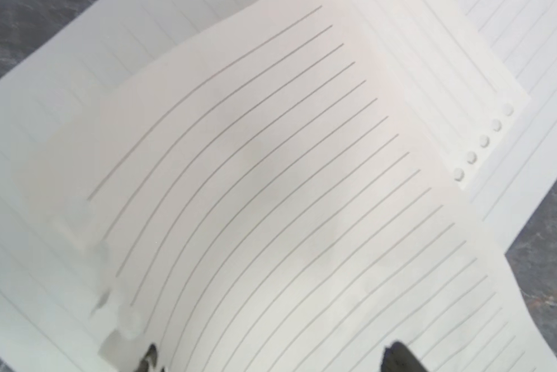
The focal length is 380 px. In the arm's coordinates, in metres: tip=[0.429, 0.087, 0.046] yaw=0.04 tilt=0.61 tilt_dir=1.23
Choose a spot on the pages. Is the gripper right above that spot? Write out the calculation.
Pages: at (294, 238)
Spot straight below the gripper: (247, 303)
Error right in the picture ≈ 0.017 m
Error up in the picture ≈ 0.020 m
Picture right, in the arm's axes = (cos(yaw), sin(yaw)) = (cos(0.04), sin(0.04)) = (0.999, 0.040)
Picture up, in the arm's axes = (-sin(yaw), cos(yaw)) = (-0.040, 0.999)
Move = error right × picture right + error up × picture up = 0.017 × (0.999, 0.040) + 0.020 × (-0.040, 0.999) = (0.016, 0.021) m
Target = tip + move = (0.429, 0.087) + (0.016, 0.021) = (0.445, 0.108) m
Distance to move = √(0.016² + 0.021²) = 0.026 m
Lined up (within 0.02 m)? 0.026 ≥ 0.02, so no
